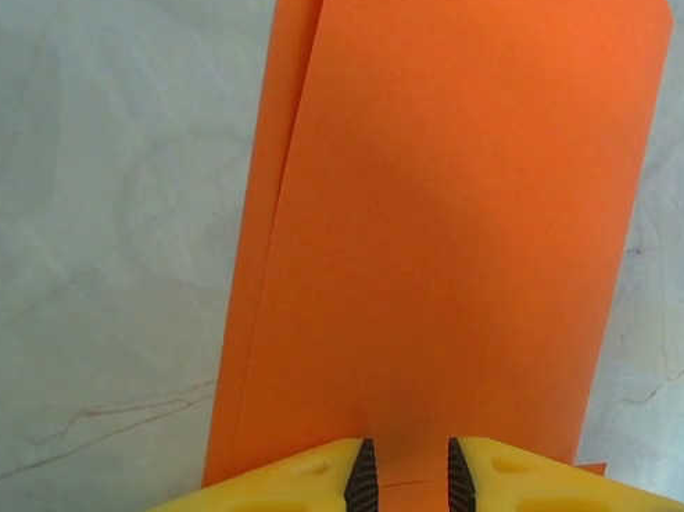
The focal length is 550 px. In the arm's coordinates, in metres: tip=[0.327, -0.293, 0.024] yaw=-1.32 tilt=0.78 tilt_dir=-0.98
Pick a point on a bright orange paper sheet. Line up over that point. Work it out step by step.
Bright orange paper sheet: pixel (462, 83)
Where the gripper would land: (386, 451)
Gap right in the picture ≈ 0.016 m
Gap up in the picture ≈ 0.064 m
Picture right, in the arm's axes = (cos(yaw), sin(yaw)) = (cos(-1.32), sin(-1.32)) = (0.248, -0.969)
Picture up, in the arm's axes = (-sin(yaw), cos(yaw)) = (0.969, 0.248)
Move = gap right × picture right + gap up × picture up = 0.016 × (0.248, -0.969) + 0.064 × (0.969, 0.248) = (0.066, 0.000) m
New position = tip + move = (0.327, -0.293) + (0.066, 0.000) = (0.393, -0.293) m
Length of the move = √(0.066² + 0.000²) = 0.066 m
Lined up already (within 0.02 m)? 0.066 ≥ 0.02, so no
